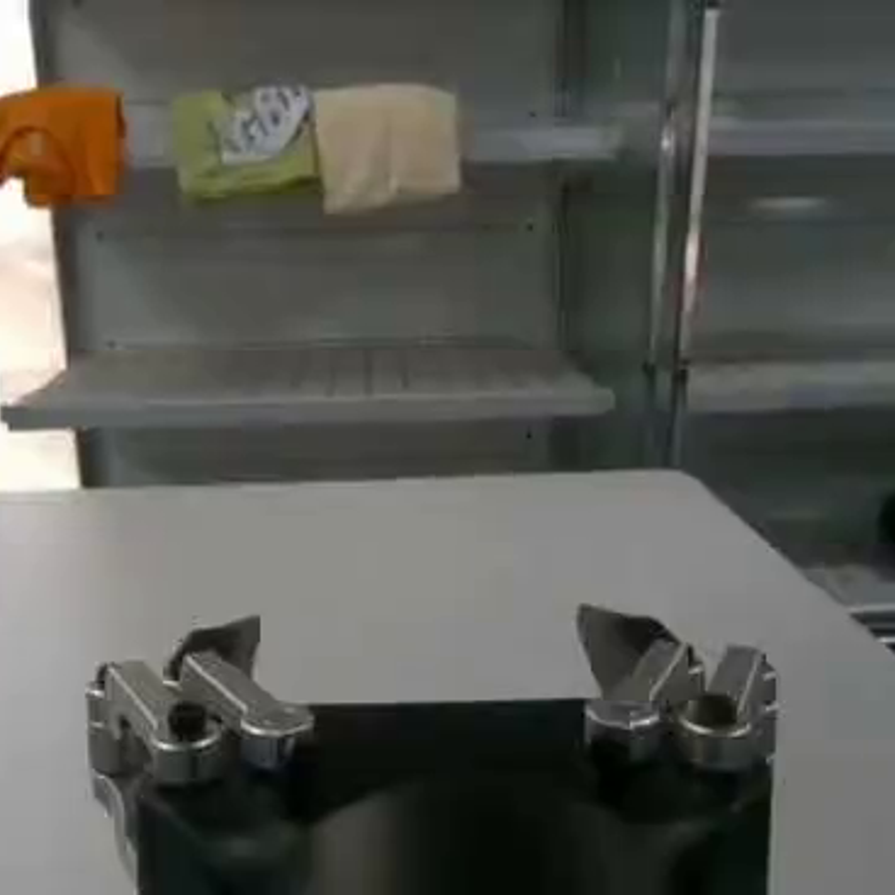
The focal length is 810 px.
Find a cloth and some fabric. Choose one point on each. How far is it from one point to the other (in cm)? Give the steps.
Cloth: pixel (387, 132), depth ≈ 108.1 cm
Fabric: pixel (241, 134), depth ≈ 107.6 cm
Gap in the image plane ≈ 19.5 cm
Depth gap = 108.1 - 107.6 = 0.5 cm
Straight-line distance = √(gap in the image plane² + depth gap²) = √(19.5² + 0.5²) = 19.5 cm
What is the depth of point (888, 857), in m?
0.29
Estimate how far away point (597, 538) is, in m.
0.56
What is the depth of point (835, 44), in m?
1.43
